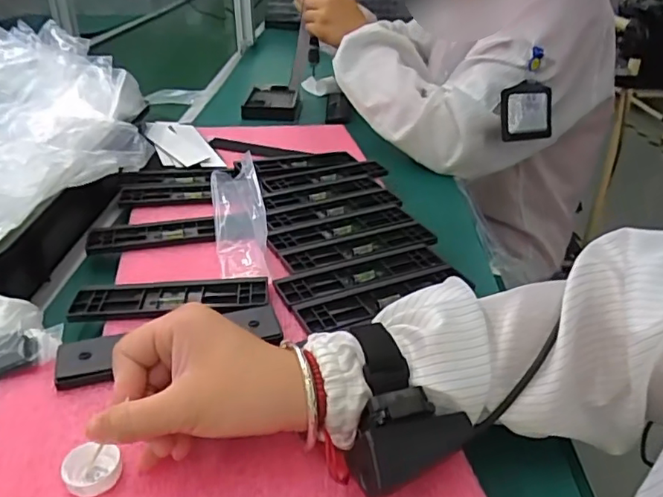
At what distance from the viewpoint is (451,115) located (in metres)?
0.730

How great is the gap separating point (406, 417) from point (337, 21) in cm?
67.8

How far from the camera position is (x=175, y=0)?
6.823ft

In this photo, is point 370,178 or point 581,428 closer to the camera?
point 581,428

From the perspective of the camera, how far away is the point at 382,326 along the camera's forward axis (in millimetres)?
357

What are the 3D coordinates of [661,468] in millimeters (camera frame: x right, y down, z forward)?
(167, 111, 273)

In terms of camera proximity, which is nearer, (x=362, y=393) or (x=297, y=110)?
(x=362, y=393)

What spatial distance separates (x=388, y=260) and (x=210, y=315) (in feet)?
0.762

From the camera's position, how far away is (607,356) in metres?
0.352

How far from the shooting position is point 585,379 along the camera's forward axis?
36.2 cm

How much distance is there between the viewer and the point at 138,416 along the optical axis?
0.296m

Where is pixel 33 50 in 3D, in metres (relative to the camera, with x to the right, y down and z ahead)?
(-0.396, -0.264, 0.752)

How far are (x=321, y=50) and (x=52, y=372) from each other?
33.95 inches

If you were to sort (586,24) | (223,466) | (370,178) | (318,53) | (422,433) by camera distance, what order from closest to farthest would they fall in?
(422,433) < (223,466) < (370,178) < (586,24) < (318,53)

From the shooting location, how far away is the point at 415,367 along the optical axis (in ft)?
1.085

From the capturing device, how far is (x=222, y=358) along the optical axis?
0.314 metres

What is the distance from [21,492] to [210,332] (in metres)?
0.139

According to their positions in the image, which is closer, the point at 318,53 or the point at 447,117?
the point at 447,117

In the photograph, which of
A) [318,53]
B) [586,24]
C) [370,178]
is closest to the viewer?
[370,178]

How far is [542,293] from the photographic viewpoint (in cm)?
38.6

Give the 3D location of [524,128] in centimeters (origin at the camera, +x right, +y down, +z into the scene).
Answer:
(27.1, -16.8, 76.2)

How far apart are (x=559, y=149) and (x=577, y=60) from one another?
0.181 meters

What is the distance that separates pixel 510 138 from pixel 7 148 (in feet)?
2.009
